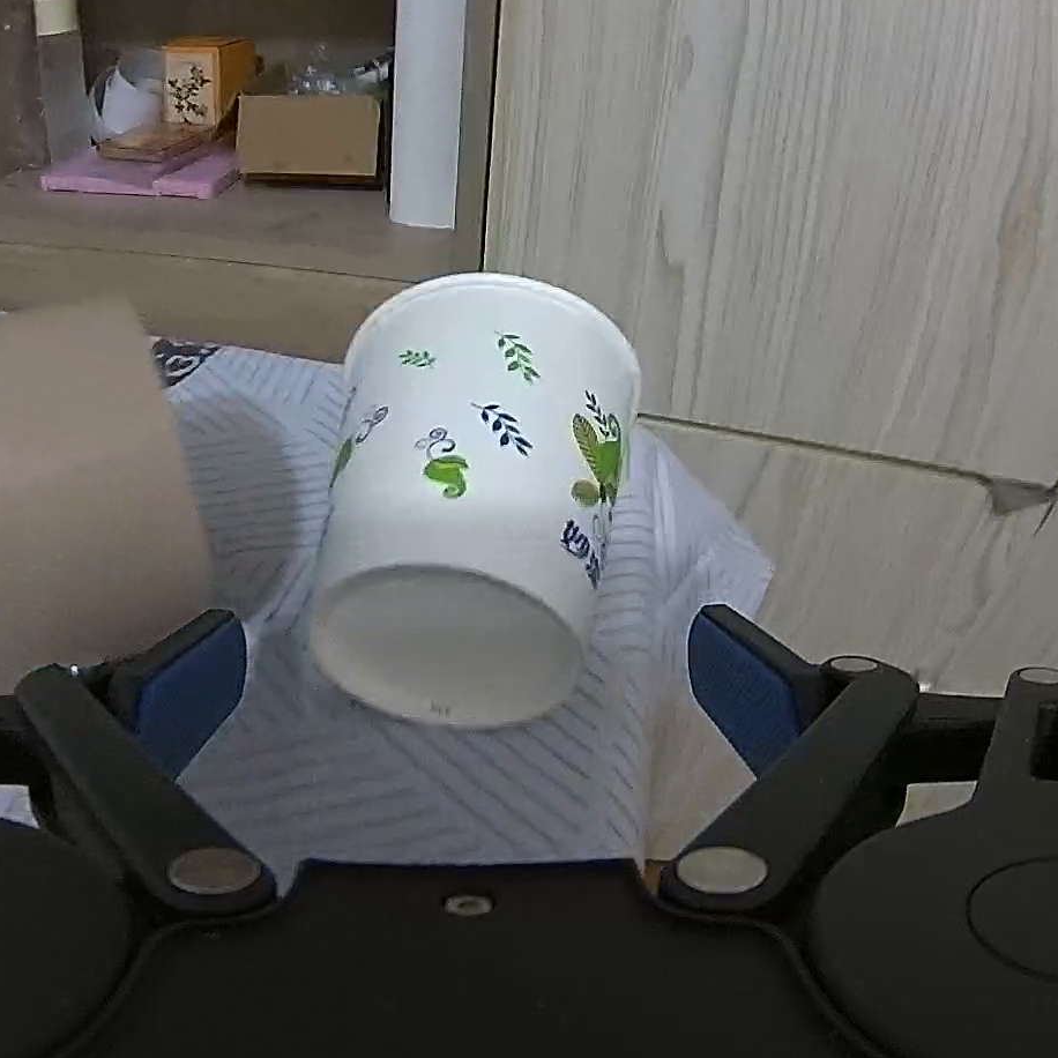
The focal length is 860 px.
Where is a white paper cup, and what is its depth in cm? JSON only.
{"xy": [483, 507], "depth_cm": 14.4}
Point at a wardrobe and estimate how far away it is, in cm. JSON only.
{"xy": [881, 34], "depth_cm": 34.6}
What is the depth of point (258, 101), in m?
0.607
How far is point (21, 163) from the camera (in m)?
0.682
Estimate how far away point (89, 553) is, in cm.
12.5
